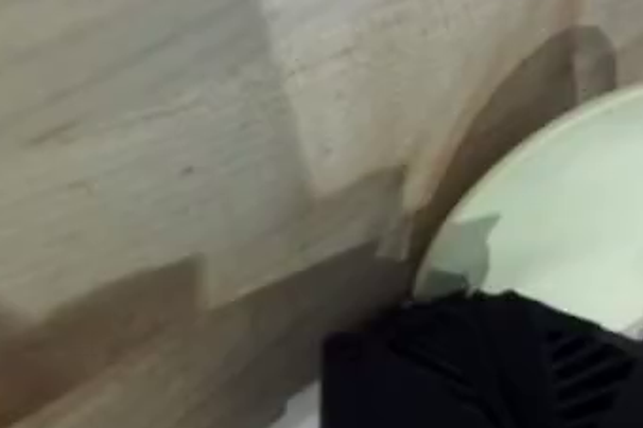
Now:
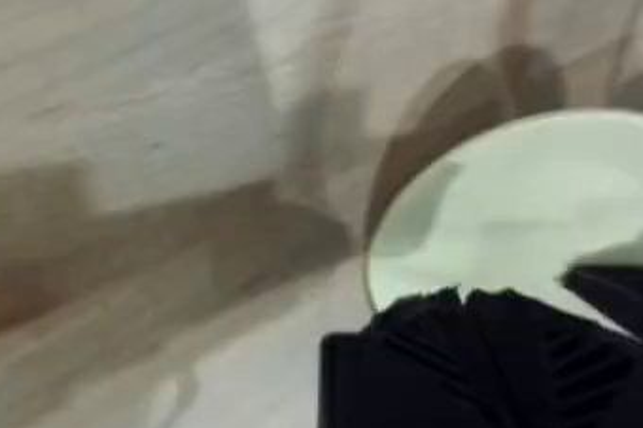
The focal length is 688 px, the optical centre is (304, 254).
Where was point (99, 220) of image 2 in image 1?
[117, 274]
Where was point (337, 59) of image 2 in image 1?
[395, 51]
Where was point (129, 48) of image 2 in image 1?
[159, 40]
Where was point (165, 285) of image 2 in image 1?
[195, 346]
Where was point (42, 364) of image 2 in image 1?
out of view
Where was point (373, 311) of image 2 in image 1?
hidden
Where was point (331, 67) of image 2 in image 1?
[390, 61]
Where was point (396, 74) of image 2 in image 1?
[453, 69]
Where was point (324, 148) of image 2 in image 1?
[374, 162]
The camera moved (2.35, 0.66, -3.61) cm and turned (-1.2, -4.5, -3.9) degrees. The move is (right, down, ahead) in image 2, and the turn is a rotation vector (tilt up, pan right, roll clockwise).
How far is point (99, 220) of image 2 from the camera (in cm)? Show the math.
In image 1: (117, 274)
Lens distortion: small
Without the rotation = (117, 274) rotated by (1.2, 4.5, 3.9) degrees = (174, 249)
Shift in x = 174 - 99 = 75 px
Pixels from centre = 174 - 304 = -130 px
Depth = (focal length * move right - pixels from centre * move ahead) / shift = (688 * 2.35 - (-130) * (-3.61)) / 75 = (1616.8 - 469.3) / 75 = 1147.5 / 75 = 15.3 cm
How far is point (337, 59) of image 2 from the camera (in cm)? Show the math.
In image 1: (395, 51)
Lens distortion: small
Without the rotation = (395, 51) rotated by (1.2, 4.5, 3.9) degrees = (466, 41)
Shift in x = 466 - 337 = 129 px
Pixels from centre = 466 - 304 = 162 px
Depth = (focal length * move right - pixels from centre * move ahead) / shift = (688 * 2.35 - 162 * (-3.61)) / 129 = (1616.8 - (-584.82)) / 129 = 2201.62 / 129 = 17.1 cm
